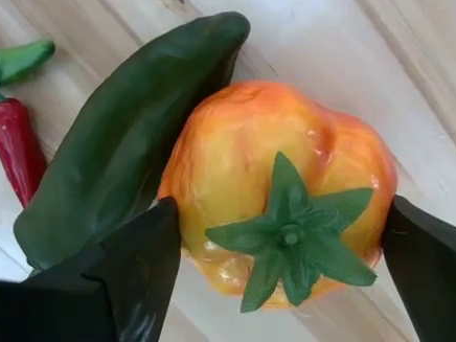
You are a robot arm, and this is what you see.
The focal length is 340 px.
**If the camera were pointing due south, would the dark green cucumber seen at (x=119, y=154) be east or west of the orange-yellow pepper seen at (x=266, y=175)?**
East

**Sweeping your eyes left to right across the picture, which one do you see second, the orange-yellow pepper seen at (x=266, y=175) or the dark green cucumber seen at (x=119, y=154)?**
The orange-yellow pepper

